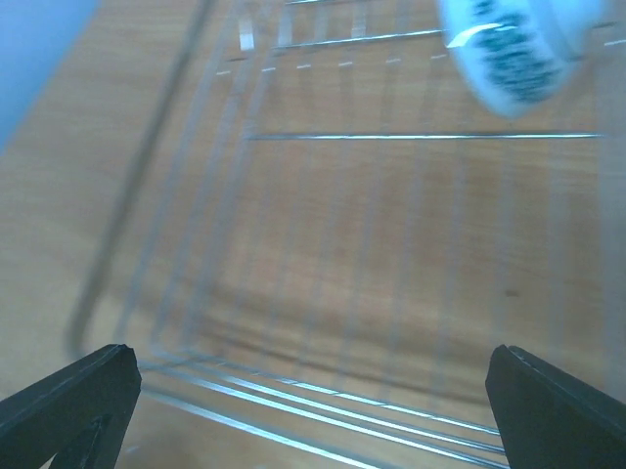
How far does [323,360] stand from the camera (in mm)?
283

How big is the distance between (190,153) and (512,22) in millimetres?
315

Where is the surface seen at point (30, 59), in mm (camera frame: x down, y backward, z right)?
(-267, -587, -431)

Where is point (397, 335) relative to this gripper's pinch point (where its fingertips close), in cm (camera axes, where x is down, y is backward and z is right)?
(4.0, -17.6, 6.1)

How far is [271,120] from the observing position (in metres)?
0.39

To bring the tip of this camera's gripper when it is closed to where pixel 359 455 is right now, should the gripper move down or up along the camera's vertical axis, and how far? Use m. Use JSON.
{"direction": "down", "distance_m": 0.114}

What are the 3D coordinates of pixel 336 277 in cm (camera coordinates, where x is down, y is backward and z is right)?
(3.6, -30.3, 2.1)

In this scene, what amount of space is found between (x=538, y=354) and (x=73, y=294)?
417mm

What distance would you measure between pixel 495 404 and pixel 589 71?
0.31m

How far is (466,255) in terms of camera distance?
0.903ft

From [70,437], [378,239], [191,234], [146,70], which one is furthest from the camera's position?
[146,70]

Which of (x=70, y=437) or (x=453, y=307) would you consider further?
(x=453, y=307)

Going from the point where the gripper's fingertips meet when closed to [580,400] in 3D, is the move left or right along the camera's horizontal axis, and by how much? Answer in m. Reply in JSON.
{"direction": "right", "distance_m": 0.045}

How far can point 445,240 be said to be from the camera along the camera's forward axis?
284 millimetres

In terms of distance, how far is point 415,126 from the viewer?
32.8cm

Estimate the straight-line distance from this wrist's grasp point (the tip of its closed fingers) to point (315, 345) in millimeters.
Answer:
201

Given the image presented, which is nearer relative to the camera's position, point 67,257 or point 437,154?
point 437,154

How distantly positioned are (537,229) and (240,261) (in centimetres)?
23.3

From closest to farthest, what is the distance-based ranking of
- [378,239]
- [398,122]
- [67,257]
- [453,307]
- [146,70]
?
[453,307] < [378,239] < [398,122] < [67,257] < [146,70]

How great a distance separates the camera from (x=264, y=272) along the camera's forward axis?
1.071 feet

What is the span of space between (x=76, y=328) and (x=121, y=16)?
18.29 inches

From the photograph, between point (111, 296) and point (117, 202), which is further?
point (117, 202)

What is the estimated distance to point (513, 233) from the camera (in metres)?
0.27

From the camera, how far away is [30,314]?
40.4cm

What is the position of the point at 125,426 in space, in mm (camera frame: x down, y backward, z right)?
(47, -91, -44)

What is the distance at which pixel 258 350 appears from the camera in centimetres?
30.3

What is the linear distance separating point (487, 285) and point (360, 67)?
0.24m
